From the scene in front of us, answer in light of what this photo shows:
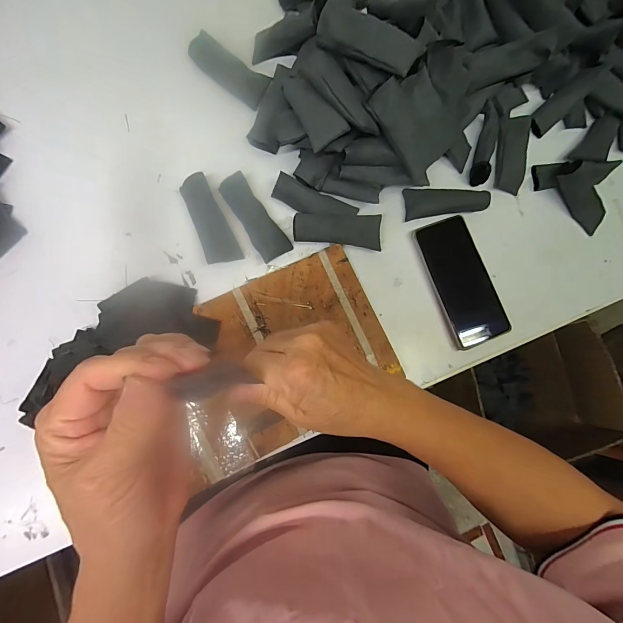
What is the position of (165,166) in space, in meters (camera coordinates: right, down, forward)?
(-0.172, -0.171, 0.391)

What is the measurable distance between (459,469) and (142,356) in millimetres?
222

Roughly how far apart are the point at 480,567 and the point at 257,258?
33.3cm

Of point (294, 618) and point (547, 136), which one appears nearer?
point (294, 618)

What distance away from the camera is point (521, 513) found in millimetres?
230

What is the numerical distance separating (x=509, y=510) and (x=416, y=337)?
0.692 ft

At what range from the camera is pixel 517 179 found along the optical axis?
449 mm

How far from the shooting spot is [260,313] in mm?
372

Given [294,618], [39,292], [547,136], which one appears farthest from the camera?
[547,136]

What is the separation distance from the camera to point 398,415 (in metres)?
0.226

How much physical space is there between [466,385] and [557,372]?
1.200 feet

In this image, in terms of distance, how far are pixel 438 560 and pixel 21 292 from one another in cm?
45.6

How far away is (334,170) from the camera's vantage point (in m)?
0.395

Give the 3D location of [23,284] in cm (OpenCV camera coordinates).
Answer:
(-30.8, -2.9, 35.5)

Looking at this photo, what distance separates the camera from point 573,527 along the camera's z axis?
0.756 feet

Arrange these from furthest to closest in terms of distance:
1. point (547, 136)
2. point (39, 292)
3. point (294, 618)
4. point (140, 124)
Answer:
point (547, 136), point (140, 124), point (39, 292), point (294, 618)

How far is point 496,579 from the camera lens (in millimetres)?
201

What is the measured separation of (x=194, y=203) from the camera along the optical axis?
0.379m

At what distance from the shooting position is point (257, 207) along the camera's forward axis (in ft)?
1.264

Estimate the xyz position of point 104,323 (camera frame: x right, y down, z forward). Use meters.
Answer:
(-0.214, 0.013, 0.342)

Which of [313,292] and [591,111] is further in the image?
[591,111]

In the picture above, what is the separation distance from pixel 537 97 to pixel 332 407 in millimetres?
555

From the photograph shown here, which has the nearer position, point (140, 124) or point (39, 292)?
point (39, 292)
